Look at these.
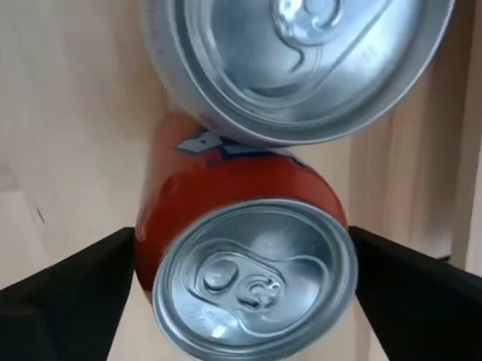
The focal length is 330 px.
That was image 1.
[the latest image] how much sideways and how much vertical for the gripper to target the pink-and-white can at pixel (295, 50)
right by 0.9 cm; up by 5.8 cm
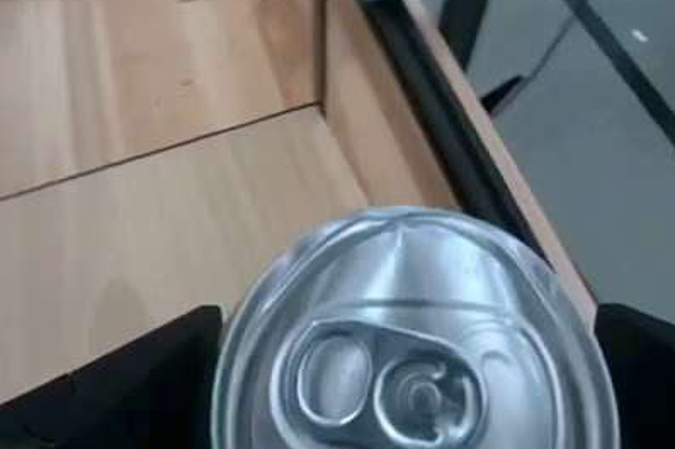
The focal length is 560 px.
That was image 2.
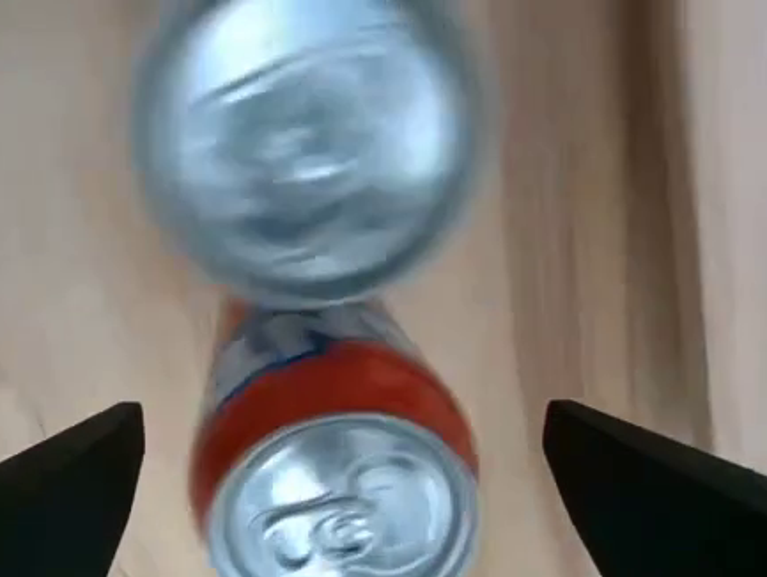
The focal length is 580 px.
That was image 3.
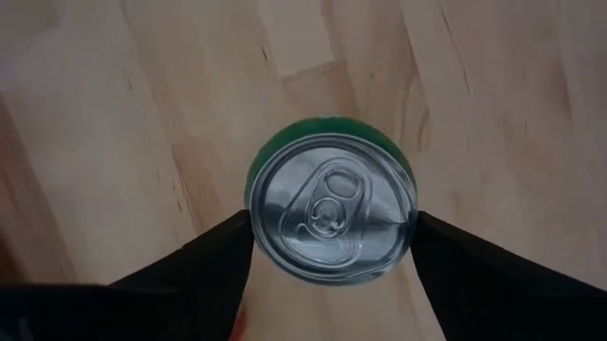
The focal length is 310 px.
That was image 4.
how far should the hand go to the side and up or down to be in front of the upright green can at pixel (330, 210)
left by 0.2 cm; up by 1.0 cm
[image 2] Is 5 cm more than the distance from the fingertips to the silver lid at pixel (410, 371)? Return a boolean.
true
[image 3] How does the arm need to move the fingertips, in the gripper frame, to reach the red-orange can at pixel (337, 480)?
left by 0.3 cm; down by 1.5 cm; forward by 0.2 cm
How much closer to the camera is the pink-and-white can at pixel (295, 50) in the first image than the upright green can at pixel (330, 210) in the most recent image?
2.3 cm
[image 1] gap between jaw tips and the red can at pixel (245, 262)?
2.5 cm
